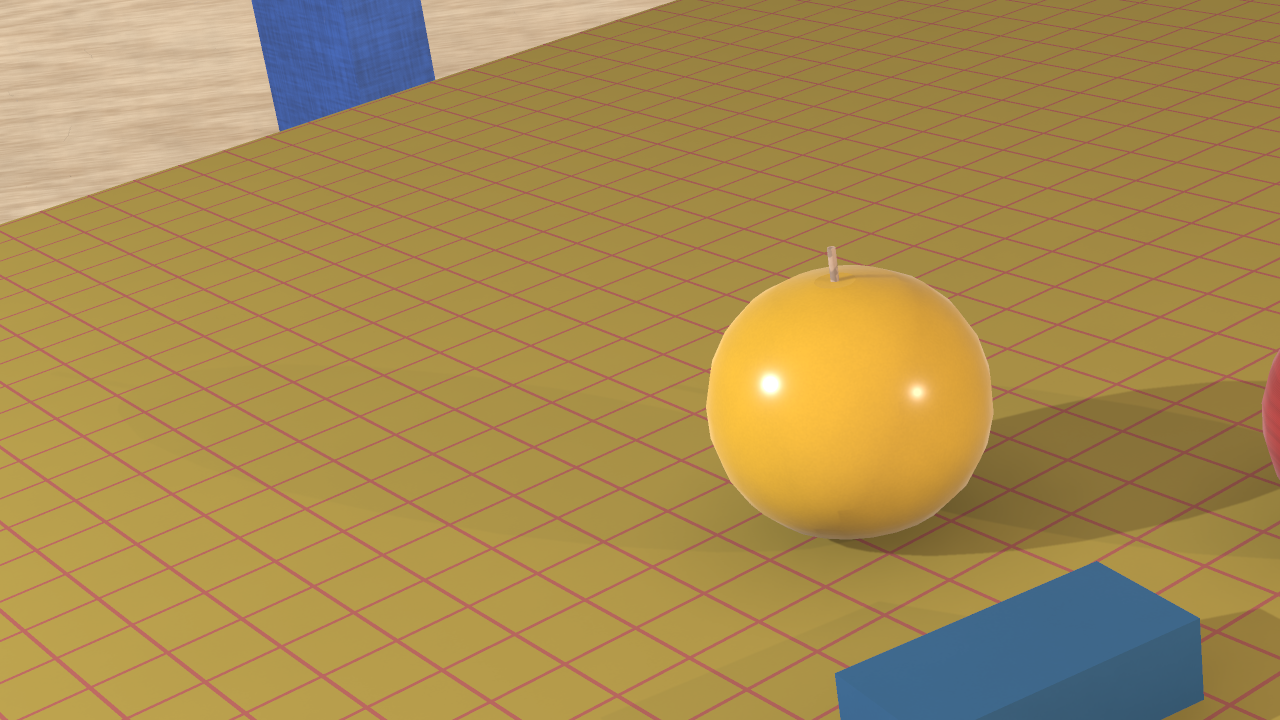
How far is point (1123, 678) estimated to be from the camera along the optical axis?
547 millimetres

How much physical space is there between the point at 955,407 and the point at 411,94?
1.999ft

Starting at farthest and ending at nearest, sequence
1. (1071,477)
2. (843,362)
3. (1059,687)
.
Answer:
(1071,477), (843,362), (1059,687)

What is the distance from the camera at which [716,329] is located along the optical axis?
2.721 ft

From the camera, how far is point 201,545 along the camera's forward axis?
0.725 m

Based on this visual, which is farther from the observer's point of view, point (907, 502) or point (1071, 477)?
point (1071, 477)

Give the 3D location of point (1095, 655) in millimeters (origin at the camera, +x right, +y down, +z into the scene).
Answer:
(111, 72, 546)

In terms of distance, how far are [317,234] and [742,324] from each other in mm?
388

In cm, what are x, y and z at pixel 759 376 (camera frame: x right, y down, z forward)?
(3.4, 0.5, 63.3)

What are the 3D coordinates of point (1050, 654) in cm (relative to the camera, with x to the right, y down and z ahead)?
(10.0, 7.2, 54.9)

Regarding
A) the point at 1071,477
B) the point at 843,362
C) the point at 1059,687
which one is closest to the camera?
the point at 1059,687

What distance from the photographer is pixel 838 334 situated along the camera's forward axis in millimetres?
628

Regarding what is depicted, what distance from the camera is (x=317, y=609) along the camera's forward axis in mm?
674

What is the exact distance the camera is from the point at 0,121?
2.927 metres

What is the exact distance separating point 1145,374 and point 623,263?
9.58 inches

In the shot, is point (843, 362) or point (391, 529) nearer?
point (843, 362)

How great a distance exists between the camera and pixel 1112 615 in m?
0.561

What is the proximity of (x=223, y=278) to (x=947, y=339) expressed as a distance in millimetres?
419

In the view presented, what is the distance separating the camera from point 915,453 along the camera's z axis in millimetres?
627

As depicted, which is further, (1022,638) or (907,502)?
(907,502)

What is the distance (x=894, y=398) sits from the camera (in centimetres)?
62.2

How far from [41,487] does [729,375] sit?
10.92 inches
